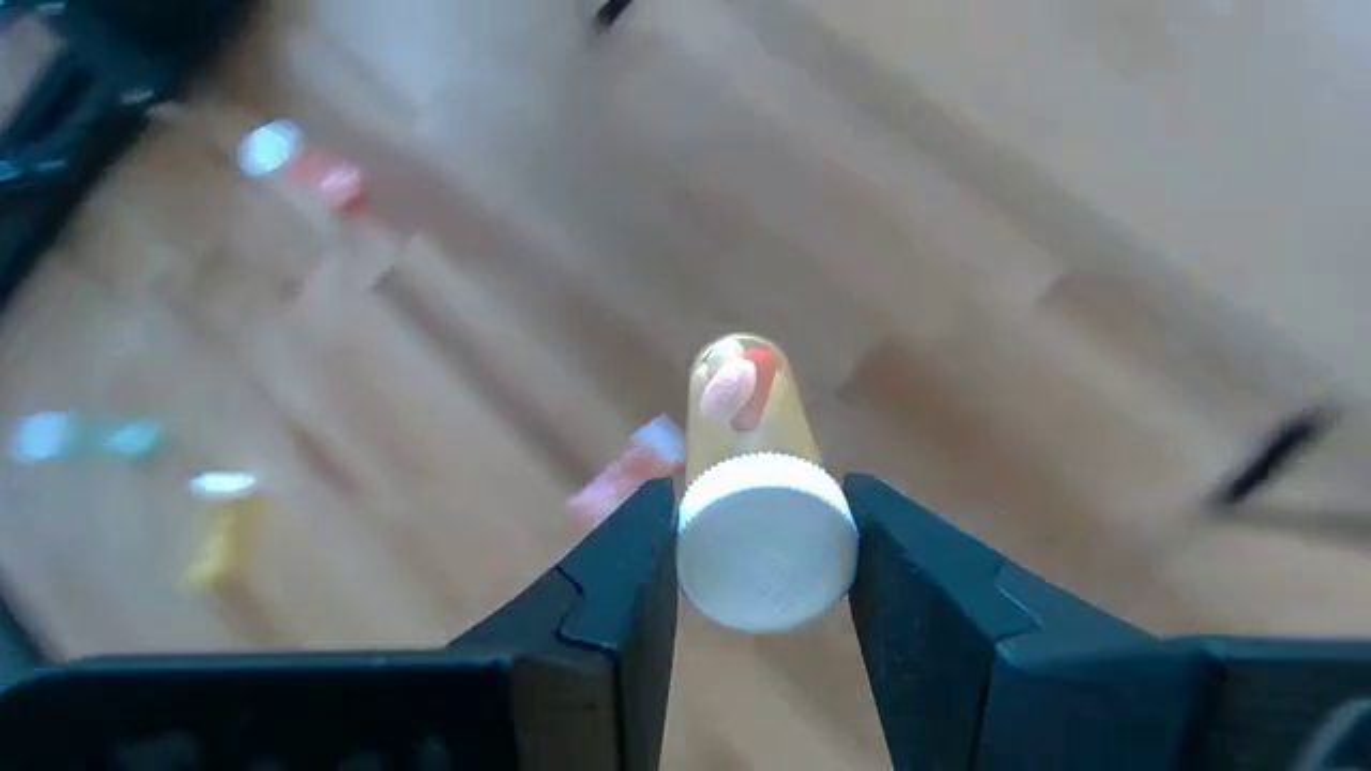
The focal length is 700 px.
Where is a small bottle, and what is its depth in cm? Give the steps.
Position in the image: (767, 527)
Endpoints: (686, 482), (836, 482)
Size in the image = 836 - 686 = 150 px
True size: about 2.0 cm
Distance from the camera = focal length * true size / size in the image = 700 * 2.0 / 150 = 9.3 cm
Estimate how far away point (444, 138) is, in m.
0.409
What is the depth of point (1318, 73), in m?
0.315
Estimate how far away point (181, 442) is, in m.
0.428
